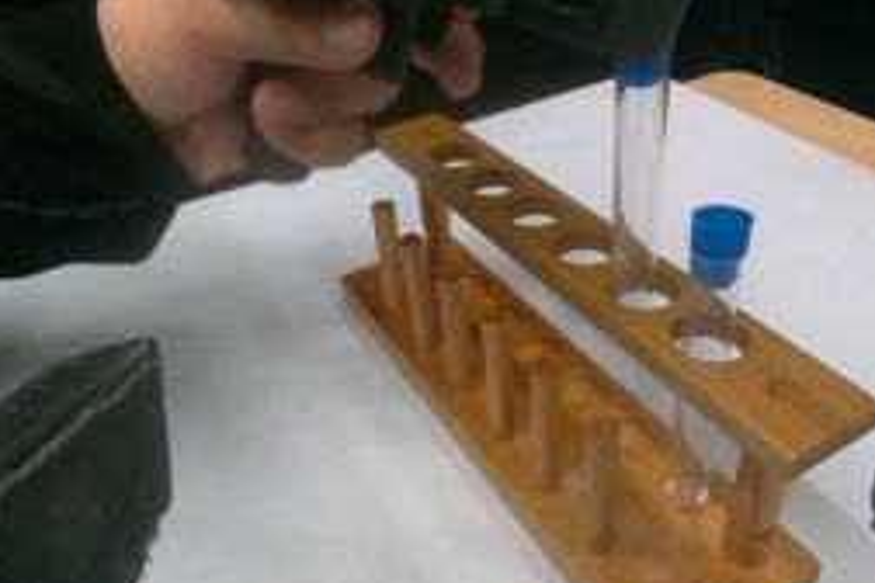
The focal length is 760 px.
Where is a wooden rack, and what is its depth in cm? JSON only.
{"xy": [682, 574], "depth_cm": 24.1}
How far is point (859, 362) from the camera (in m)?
0.33
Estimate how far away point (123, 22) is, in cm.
22.8
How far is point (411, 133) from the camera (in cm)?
34.8
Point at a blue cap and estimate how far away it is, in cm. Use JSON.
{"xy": [717, 220], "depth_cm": 20.5}
